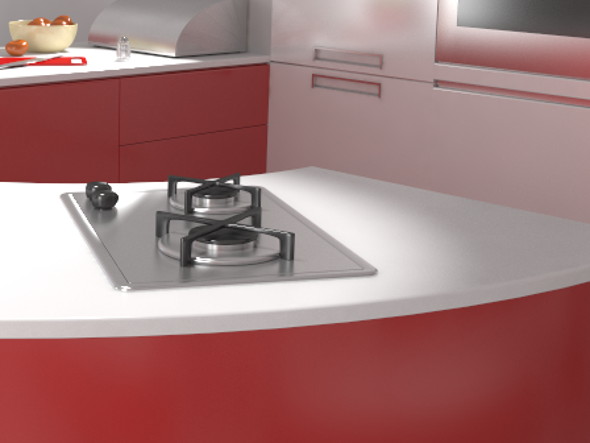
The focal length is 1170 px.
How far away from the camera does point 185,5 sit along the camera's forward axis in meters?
3.48

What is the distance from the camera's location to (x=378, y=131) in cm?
332

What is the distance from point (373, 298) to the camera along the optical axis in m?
1.24

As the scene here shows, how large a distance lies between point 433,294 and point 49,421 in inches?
16.6

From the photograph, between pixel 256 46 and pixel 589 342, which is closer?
pixel 589 342

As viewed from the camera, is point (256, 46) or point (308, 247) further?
point (256, 46)

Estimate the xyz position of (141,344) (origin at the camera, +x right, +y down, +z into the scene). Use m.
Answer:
(-0.15, 0.12, 1.16)

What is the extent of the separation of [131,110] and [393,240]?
5.93 feet

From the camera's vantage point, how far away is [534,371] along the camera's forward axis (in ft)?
4.52

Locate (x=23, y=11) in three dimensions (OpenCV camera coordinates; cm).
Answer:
(-103, -79, 433)

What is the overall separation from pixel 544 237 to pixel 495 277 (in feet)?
0.69

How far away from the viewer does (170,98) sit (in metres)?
3.26

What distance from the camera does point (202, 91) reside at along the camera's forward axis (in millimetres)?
3351

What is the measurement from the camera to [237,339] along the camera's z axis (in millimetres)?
1189

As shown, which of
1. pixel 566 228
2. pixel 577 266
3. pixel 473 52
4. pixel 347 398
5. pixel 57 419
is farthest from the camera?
pixel 473 52

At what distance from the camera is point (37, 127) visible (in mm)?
2935

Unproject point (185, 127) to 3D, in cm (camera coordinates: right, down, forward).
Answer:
(-32, -27, 333)

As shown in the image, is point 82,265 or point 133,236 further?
point 133,236

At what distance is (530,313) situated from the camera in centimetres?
135

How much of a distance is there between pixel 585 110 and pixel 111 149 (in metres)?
1.24

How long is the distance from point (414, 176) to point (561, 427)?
6.14ft

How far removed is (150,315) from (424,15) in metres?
2.15

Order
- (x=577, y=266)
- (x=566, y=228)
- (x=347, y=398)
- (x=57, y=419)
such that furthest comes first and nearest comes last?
(x=566, y=228), (x=577, y=266), (x=347, y=398), (x=57, y=419)
